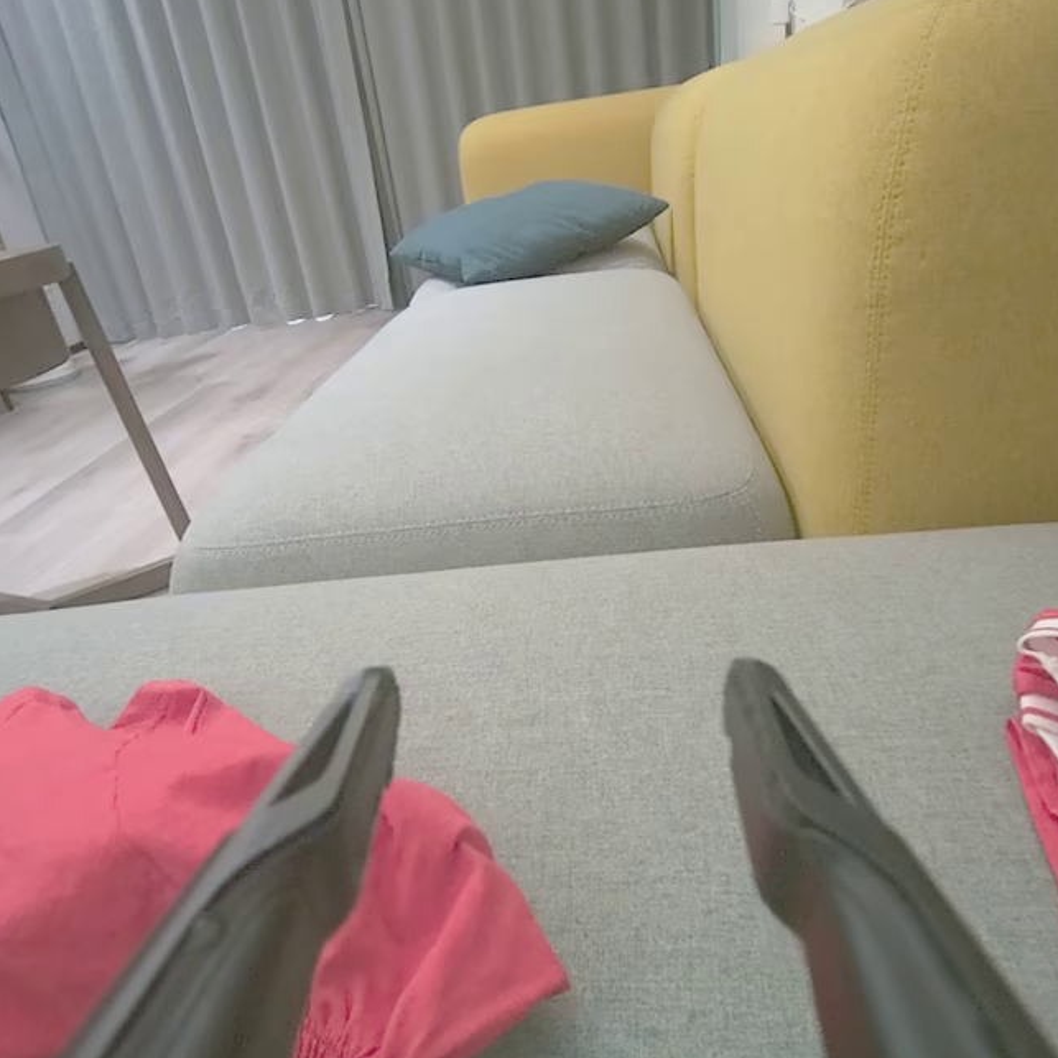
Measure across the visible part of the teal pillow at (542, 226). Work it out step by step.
True span ≈ 52.0 cm
Edges: (416, 266), (647, 194)
Span in pixels = √((647 - 416)² + (266 - 194)²) = 242 px
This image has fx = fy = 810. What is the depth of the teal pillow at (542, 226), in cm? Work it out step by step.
Depth = focal length × true span / span in pixels = 810 × 52.0 / 242 = 174.0 cm
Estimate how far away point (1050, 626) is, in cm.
28.6
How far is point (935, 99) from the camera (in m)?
0.48
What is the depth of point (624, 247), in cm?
190.4
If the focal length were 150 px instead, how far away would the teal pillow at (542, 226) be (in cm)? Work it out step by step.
Depth = focal length × true span / span in pixels = 150 × 52.0 / 242 = 32.2 cm
